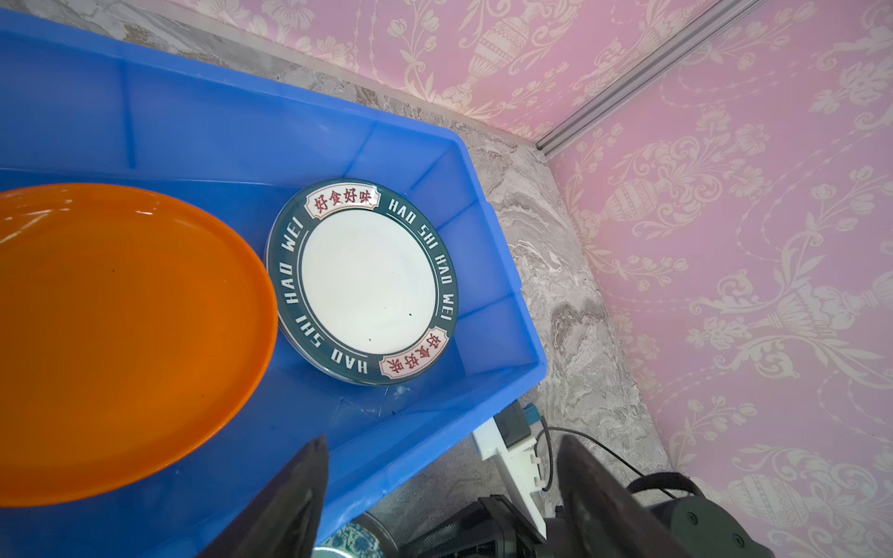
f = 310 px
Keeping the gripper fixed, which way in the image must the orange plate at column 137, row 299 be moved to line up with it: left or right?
Right.
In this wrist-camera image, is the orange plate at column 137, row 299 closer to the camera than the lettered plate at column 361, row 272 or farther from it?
Closer.
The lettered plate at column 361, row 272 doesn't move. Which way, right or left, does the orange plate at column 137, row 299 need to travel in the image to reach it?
Right.
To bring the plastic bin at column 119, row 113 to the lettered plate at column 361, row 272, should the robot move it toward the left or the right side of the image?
Right.
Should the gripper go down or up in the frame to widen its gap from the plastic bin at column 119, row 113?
Down.
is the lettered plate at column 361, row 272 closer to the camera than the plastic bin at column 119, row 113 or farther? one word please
Farther.
